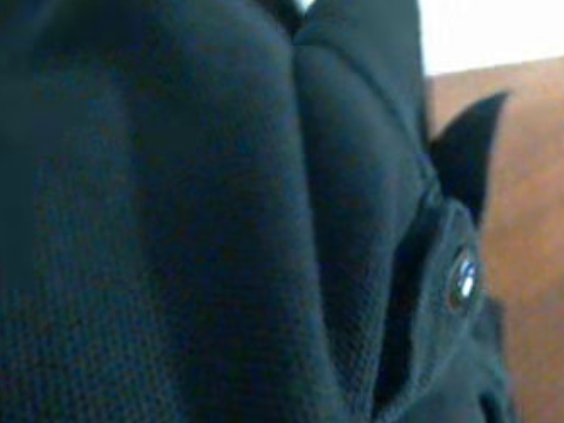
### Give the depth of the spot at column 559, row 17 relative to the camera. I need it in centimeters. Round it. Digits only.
36

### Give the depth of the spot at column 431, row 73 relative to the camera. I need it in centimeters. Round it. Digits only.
34

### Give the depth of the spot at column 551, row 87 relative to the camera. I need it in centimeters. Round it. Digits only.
42

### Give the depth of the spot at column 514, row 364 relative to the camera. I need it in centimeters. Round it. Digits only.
27

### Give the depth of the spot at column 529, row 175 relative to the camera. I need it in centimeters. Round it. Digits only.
35

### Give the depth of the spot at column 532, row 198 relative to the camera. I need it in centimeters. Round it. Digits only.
34

